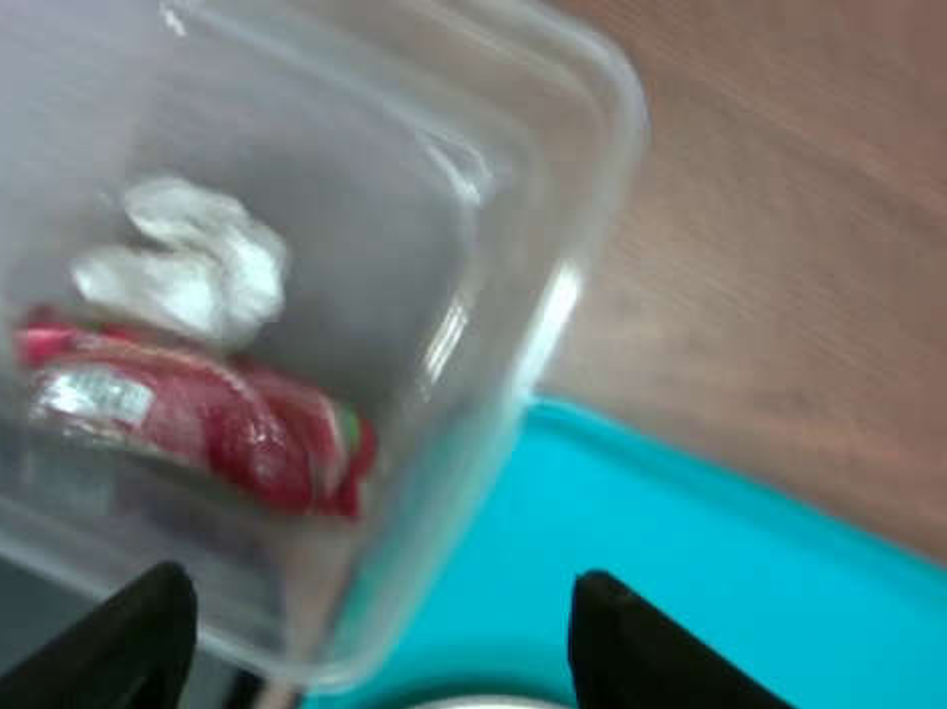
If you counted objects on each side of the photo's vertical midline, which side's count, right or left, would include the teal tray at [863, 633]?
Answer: Right.
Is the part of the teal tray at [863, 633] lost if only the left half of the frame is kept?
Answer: Yes.
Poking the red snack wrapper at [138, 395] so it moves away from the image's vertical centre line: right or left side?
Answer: Right.
